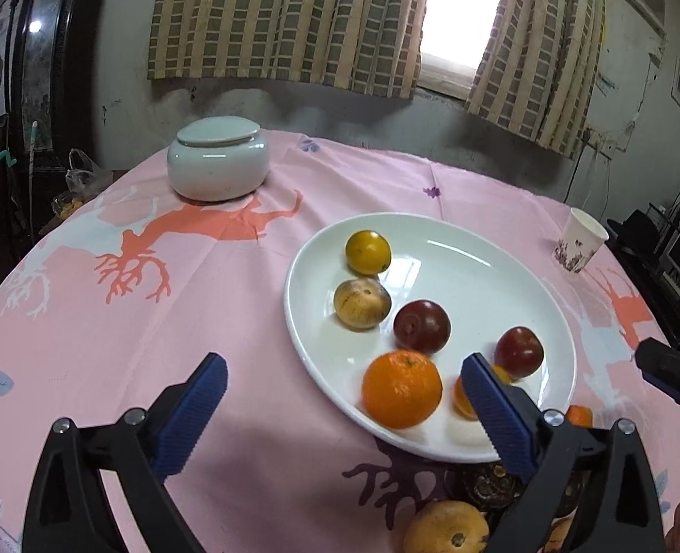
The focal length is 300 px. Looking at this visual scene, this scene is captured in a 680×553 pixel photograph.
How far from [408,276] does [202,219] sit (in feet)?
0.75

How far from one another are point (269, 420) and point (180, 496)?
0.251 ft

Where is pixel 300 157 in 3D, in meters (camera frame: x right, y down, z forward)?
(-0.063, -0.187, 0.442)

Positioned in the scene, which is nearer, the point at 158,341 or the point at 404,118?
the point at 158,341

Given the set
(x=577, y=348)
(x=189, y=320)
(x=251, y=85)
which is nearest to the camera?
(x=189, y=320)

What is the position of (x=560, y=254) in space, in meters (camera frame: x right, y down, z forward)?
(0.317, -0.029, 0.343)

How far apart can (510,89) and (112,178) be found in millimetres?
1380

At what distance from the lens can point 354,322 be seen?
211 mm

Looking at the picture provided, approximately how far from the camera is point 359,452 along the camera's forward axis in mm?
157

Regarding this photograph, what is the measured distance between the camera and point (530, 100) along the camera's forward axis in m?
0.64

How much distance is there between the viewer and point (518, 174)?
0.94 m

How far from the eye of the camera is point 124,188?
0.32 metres

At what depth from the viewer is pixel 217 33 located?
2.110 feet

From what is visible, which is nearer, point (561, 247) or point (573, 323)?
point (573, 323)

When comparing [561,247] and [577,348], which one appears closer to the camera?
[577,348]

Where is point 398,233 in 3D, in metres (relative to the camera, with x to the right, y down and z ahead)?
(0.062, -0.046, 0.308)

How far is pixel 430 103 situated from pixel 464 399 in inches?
37.74

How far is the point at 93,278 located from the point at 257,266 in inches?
6.49

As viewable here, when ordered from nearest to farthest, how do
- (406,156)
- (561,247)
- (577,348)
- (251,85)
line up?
1. (577,348)
2. (561,247)
3. (406,156)
4. (251,85)

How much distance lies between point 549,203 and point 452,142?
502 millimetres

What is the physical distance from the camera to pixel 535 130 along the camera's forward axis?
690mm

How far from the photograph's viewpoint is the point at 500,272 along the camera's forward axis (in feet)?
0.95

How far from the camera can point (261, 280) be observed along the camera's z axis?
0.821 feet
